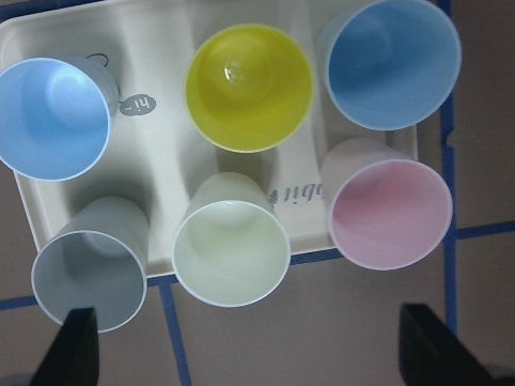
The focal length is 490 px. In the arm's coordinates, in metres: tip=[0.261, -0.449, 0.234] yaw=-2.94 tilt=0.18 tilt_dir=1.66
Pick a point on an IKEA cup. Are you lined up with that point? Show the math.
IKEA cup: at (48, 107)
Spot straight below the gripper: (228, 129)
Gap right in the picture ≈ -0.132 m
Gap up in the picture ≈ 0.021 m
Picture right, in the arm's axes = (cos(yaw), sin(yaw)) = (cos(-2.94), sin(-2.94)) = (-0.980, -0.200)
Picture up, in the arm's axes = (-sin(yaw), cos(yaw)) = (0.200, -0.980)
Move = gap right * picture right + gap up * picture up = -0.132 * (-0.980, -0.200) + 0.021 * (0.200, -0.980) = (0.134, 0.006) m
New position = tip + move = (0.261, -0.449) + (0.134, 0.006) = (0.395, -0.443) m
Length of the move = sqrt(0.134^2 + 0.006^2) = 0.134 m
Lined up (within 0.02 m)? 0.134 >= 0.02, so no
